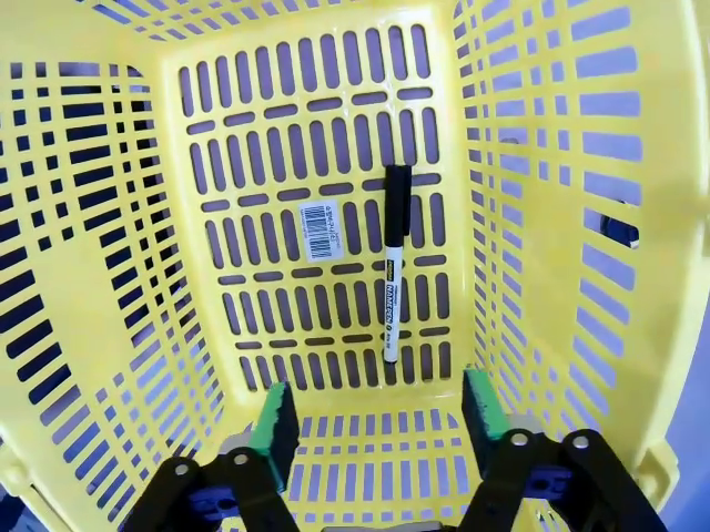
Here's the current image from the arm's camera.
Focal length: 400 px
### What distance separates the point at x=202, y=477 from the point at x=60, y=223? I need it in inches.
It's about 5.5 in.

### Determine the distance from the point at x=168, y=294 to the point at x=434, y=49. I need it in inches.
Roughly 8.9 in in a straight line.

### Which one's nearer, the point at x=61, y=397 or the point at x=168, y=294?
The point at x=61, y=397 is the nearer one.

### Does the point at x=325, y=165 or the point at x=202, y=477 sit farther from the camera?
It's the point at x=325, y=165.

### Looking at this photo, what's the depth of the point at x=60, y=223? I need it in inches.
Its depth is about 6.1 in.

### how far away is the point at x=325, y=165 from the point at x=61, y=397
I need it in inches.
approx 7.9 in

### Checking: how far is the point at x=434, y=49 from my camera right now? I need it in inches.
The depth is 8.5 in.

